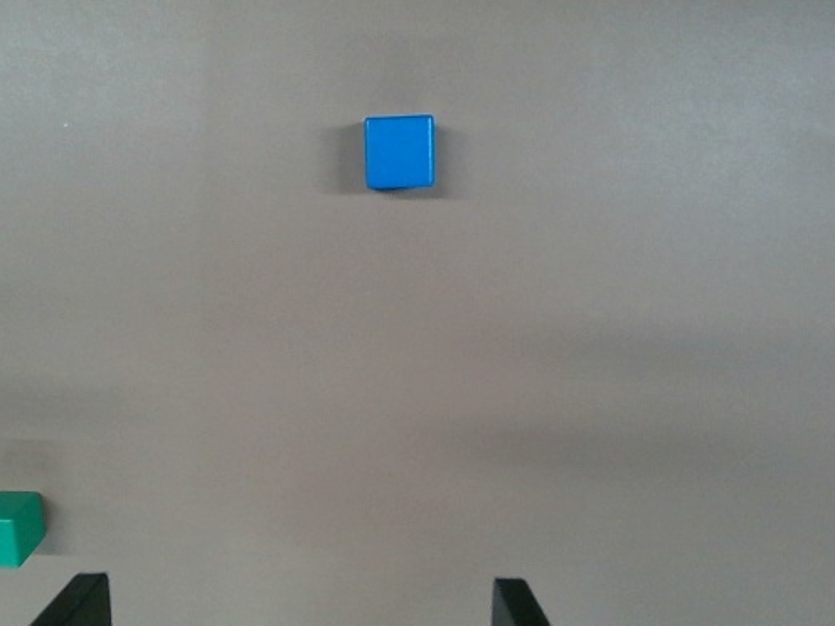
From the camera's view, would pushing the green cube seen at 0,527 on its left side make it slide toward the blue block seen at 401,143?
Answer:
Yes
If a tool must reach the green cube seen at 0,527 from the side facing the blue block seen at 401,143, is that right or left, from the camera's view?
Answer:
Right
